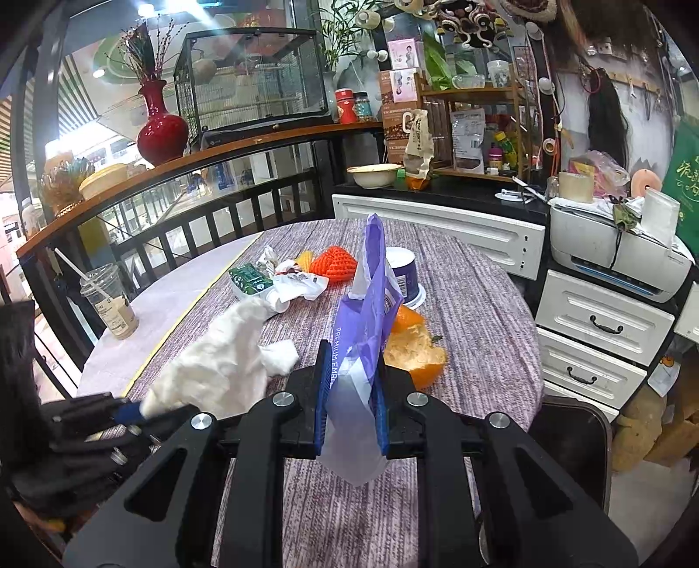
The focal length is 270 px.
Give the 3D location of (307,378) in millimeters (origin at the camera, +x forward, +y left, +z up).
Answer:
(91, 16, -34)

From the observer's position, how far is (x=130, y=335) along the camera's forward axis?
1.210 ft

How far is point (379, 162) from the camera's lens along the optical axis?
3.975 feet

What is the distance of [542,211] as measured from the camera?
0.520m

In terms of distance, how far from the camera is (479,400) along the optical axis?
210mm

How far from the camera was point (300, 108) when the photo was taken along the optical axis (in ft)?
3.675

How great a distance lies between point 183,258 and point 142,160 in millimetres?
607

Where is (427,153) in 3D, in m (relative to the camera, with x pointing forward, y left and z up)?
(0.716, -0.230, 0.387)

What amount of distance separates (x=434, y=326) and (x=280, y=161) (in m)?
1.495

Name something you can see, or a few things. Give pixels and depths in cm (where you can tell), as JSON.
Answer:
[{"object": "round worktop", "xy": [459, 280], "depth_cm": 38.8}, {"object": "purple plastic bag", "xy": [371, 297]}, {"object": "upturned purple cup", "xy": [404, 273], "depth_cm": 33.1}, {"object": "glass-and-wire cage", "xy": [254, 79]}, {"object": "white drawer cabinet", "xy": [599, 341]}, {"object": "printer", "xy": [612, 254]}]

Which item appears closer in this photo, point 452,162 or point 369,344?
point 369,344

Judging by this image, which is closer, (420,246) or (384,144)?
(420,246)

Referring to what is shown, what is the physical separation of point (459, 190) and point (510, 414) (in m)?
0.698

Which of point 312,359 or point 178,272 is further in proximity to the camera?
point 178,272

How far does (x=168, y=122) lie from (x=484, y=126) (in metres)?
1.138

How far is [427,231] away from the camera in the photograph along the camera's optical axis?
56.9cm

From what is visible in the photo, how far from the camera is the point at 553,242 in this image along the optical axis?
19.83 inches

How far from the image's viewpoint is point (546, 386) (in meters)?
0.637
